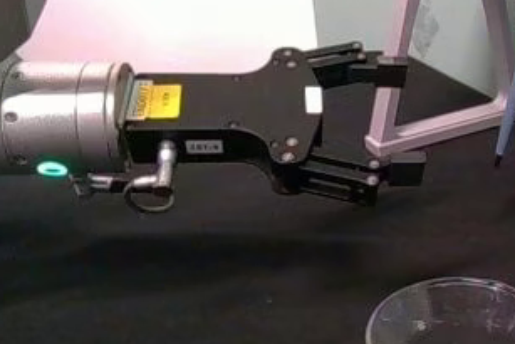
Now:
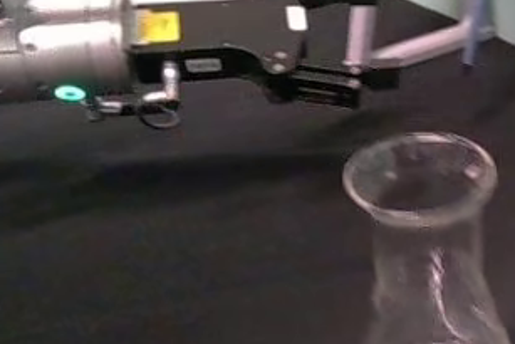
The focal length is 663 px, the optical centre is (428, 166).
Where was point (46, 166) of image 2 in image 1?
[34, 232]
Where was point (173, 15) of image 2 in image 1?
[177, 89]
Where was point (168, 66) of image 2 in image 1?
[164, 146]
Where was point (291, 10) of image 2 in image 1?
[308, 91]
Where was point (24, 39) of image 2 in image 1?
[5, 107]
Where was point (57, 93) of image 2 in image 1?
[38, 168]
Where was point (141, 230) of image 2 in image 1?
[123, 319]
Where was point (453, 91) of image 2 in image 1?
[481, 176]
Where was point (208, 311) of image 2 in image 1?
out of view
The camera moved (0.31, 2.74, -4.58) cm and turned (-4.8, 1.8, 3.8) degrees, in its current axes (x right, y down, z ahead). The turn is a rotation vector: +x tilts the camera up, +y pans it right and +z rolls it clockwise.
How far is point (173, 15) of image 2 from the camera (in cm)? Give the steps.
In image 1: (177, 89)
Lens distortion: small
Without the rotation = (177, 89) rotated by (4.8, -1.8, -3.8) degrees = (143, 49)
Parallax in y = 49 - 15 = 34 px
Pixels from centre = 49 - 166 = -117 px
Depth = (focal length · move down - pixels from centre · move ahead) / parallax = (663 · 2.74 - (-117) · (-4.58)) / 34 = (1816.62 - 535.86) / 34 = 1280.76 / 34 = 37.7 cm
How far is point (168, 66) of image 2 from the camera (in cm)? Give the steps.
In image 1: (164, 146)
Lens distortion: small
Without the rotation = (164, 146) rotated by (4.8, -1.8, -3.8) degrees = (136, 108)
Parallax in y = 108 - 66 = 42 px
Pixels from centre = 108 - 166 = -58 px
Depth = (focal length · move down - pixels from centre · move ahead) / parallax = (663 · 2.74 - (-58) · (-4.58)) / 42 = (1816.62 - 265.64) / 42 = 1550.98 / 42 = 36.9 cm
